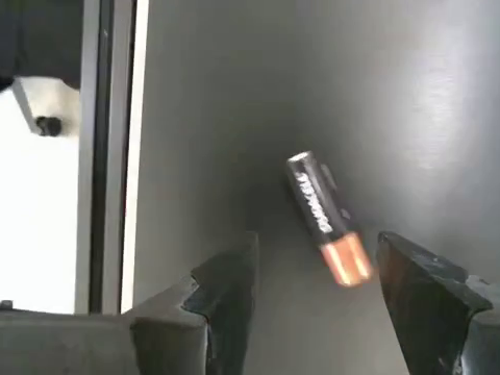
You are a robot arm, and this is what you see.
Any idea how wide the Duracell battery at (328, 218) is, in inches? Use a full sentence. The Duracell battery at (328, 218) is roughly 0.6 in across.
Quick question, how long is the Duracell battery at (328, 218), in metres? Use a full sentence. The longest side of the Duracell battery at (328, 218) is approximately 0.058 m.
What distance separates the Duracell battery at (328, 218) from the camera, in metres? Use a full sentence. Relative to the camera, the Duracell battery at (328, 218) sits at a depth of 0.139 m.
